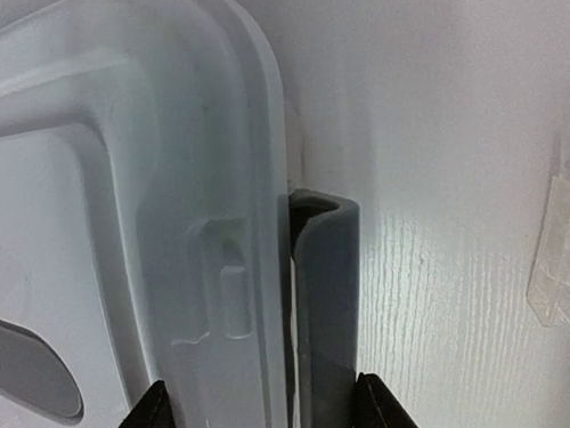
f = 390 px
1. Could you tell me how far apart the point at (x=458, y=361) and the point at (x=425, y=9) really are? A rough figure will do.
~21 centimeters
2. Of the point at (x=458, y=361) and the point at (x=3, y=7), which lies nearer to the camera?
The point at (x=458, y=361)
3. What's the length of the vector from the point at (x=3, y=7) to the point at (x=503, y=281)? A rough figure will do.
~45 centimeters
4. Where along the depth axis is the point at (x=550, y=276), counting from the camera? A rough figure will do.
~20 centimeters
